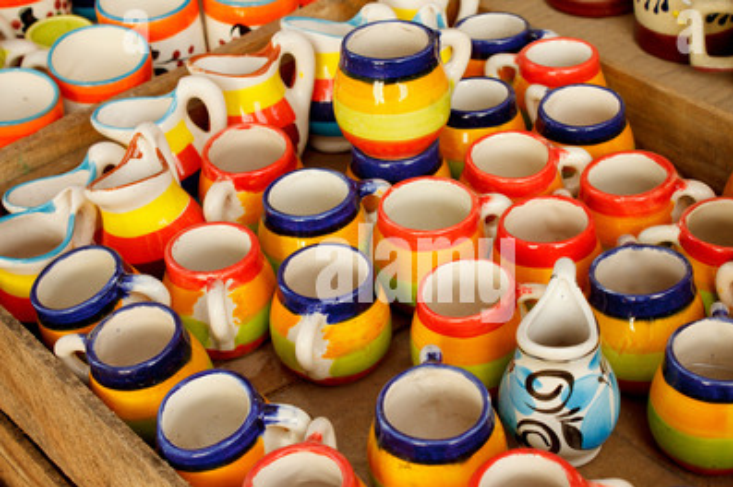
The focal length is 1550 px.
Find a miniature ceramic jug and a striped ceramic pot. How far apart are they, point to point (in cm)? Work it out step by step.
Miniature ceramic jug: at (560, 375), depth ≈ 55.7 cm
Striped ceramic pot: at (431, 441), depth ≈ 53.3 cm
Difference across the image ≈ 5.1 cm
Depth difference = 55.7 − 53.3 = 2.4 cm
Distance = √(difference across the image² + depth difference²) = √(5.1² + 2.4²) = 5.6 cm
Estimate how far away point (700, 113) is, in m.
0.72
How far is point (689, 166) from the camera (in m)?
0.73
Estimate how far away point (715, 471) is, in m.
0.57
